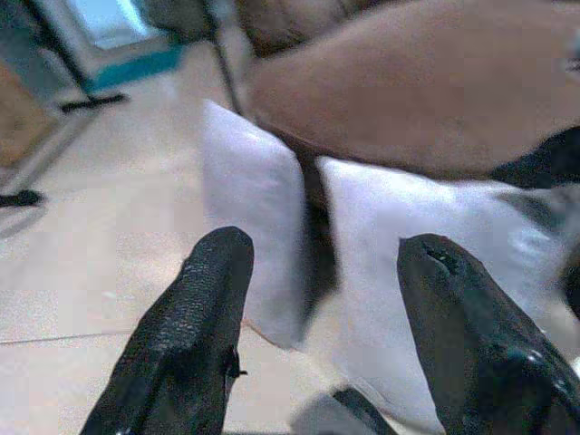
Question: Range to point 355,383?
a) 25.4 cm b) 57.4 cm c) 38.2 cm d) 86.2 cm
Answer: b) 57.4 cm

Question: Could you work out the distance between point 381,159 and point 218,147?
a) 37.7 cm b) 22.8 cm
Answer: b) 22.8 cm

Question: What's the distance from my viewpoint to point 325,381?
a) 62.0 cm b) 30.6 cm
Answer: a) 62.0 cm

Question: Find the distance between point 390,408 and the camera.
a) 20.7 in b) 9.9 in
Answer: a) 20.7 in

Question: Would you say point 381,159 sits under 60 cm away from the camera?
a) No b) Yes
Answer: b) Yes

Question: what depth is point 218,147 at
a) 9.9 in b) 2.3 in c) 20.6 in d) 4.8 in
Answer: c) 20.6 in

